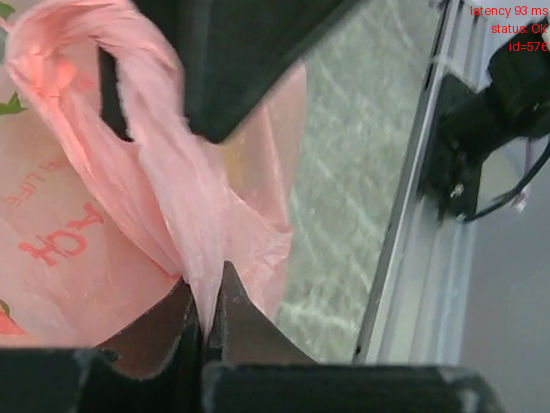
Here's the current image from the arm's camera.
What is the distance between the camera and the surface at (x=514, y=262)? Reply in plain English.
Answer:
Around 0.525 m.
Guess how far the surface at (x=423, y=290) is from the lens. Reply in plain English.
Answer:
That's 0.442 m.
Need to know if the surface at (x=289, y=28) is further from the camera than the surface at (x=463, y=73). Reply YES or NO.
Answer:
NO
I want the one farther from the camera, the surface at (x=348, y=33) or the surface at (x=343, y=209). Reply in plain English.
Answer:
The surface at (x=348, y=33) is farther.
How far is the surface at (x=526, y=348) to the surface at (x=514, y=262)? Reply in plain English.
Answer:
Close to 0.092 m.
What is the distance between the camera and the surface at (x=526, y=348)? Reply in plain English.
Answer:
It's roughly 0.477 m from the lens.
